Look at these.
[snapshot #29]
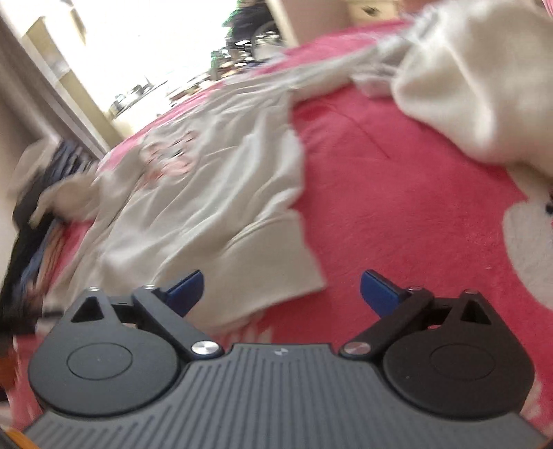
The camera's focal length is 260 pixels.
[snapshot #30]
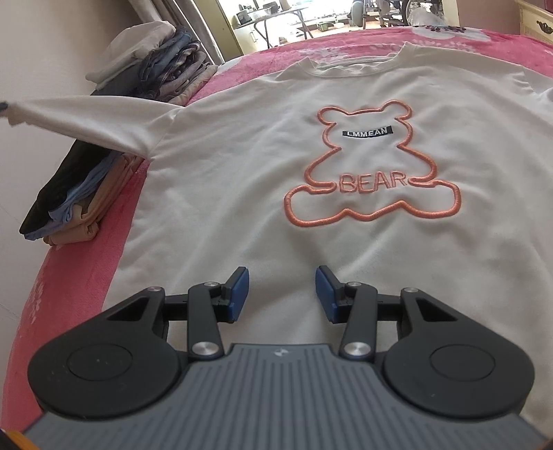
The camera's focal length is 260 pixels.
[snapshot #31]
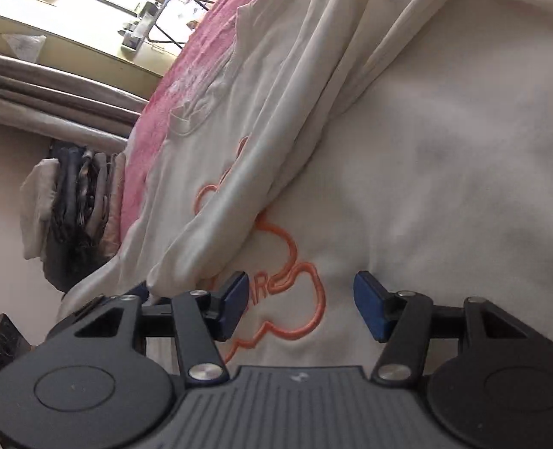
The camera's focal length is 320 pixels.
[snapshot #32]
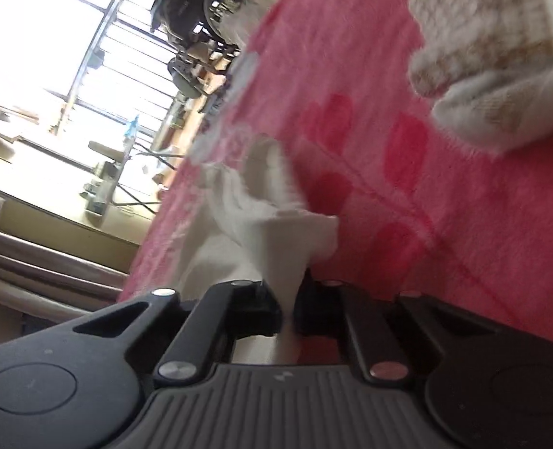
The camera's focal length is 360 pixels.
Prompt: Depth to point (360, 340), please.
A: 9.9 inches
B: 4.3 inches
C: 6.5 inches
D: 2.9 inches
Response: D

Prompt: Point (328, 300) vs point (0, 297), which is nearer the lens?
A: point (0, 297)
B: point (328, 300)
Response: B

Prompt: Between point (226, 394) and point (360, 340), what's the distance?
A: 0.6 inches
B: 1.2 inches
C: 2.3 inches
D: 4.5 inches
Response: B

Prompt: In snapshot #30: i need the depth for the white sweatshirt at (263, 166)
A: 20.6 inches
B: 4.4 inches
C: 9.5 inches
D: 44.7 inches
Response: C

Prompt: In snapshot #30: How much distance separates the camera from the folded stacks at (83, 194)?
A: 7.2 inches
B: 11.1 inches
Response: B

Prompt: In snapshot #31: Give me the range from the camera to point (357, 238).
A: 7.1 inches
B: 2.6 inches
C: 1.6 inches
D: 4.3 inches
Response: A

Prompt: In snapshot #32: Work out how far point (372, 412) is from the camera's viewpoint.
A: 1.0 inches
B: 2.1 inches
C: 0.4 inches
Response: B

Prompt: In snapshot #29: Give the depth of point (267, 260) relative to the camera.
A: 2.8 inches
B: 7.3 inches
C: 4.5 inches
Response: B

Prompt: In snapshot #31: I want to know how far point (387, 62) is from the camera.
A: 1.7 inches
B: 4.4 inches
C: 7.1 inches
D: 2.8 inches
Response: C

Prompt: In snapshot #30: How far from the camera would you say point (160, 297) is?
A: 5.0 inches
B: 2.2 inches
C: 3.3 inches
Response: C

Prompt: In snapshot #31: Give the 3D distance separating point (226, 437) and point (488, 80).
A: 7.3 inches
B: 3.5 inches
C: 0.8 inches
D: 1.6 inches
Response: A

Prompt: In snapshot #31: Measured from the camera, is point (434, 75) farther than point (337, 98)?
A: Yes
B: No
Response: B

